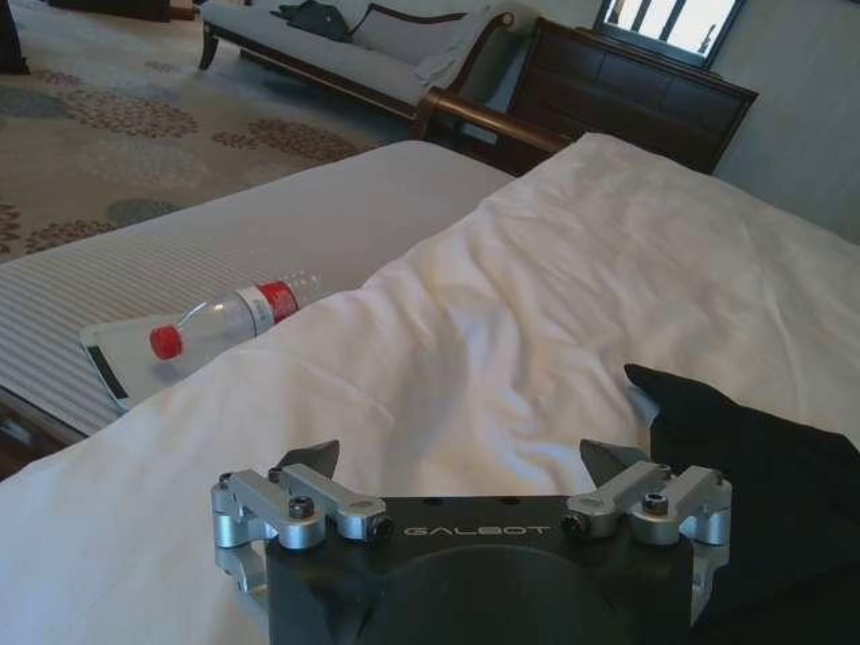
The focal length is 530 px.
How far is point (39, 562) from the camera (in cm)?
19.4
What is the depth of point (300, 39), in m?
2.883
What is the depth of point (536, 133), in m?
1.576
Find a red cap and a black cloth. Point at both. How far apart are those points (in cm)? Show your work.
Red cap: pixel (165, 339), depth ≈ 51.1 cm
Black cloth: pixel (784, 477), depth ≈ 33.2 cm
Gap in the image plane ≈ 48.5 cm
Depth gap = 51.1 − 33.2 = 17.9 cm
Straight-line distance = √(gap in the image plane² + depth gap²) = √(48.5² + 17.9²) = 51.7 cm
